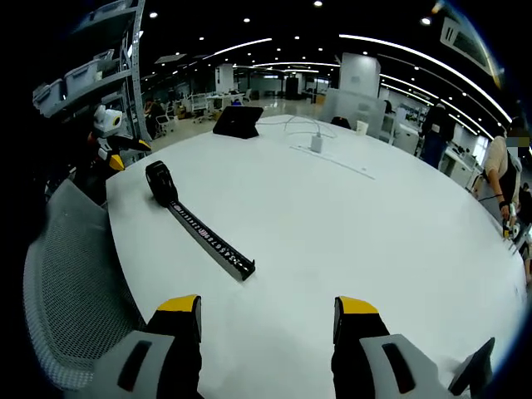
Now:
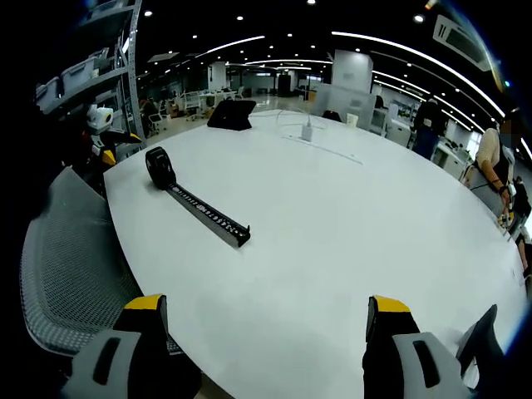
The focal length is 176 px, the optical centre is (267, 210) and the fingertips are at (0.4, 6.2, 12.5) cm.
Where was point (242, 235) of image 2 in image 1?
[247, 269]
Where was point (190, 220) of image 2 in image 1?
[192, 245]
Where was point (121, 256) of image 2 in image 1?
[123, 280]
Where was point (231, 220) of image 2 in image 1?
[235, 251]
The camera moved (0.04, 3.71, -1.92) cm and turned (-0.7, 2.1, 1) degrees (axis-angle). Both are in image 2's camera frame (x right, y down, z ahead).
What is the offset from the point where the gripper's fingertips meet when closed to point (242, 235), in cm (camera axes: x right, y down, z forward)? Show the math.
Match in image 1: (247, 269)
Lens distortion: too large to triangulate
Depth ≈ 23.3 cm
Right of the camera = (x - centre x) * depth / focal length = (242 - 267) * 23.3 / 176 = -3.3 cm
Down from the camera = (y - centre y) * depth / focal length = (235 - 210) * 23.3 / 176 = 3.3 cm
Offset = (right, down, depth) - fingertips = (-3.3, 3.3, 23.3) - (0.4, 6.2, 12.5) = (-3.7, -2.9, 10.8) cm
Between the fingers? no
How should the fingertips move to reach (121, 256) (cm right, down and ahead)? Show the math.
Match in image 1: (123, 280)
Lens distortion: too large to triangulate
Depth ≈ 21.7 cm
Right of the camera ≈ -24.9 cm
Down from the camera ≈ 7.8 cm
Offset = (right, down, depth) - fingertips = (-24.9, 7.8, 21.7) - (0.4, 6.2, 12.5) = (-25.3, 1.6, 9.2) cm
Between the fingers? no
